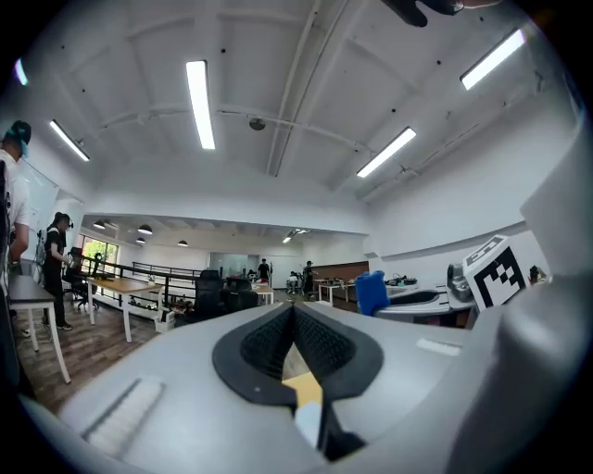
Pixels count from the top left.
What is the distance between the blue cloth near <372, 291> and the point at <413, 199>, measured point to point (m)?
3.95
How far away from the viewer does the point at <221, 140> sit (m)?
2.41
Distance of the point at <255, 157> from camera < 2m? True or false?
False
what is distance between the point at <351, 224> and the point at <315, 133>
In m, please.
2.50
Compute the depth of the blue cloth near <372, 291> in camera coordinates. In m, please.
0.18
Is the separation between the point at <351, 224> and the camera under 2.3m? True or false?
False
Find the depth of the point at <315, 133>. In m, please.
2.28
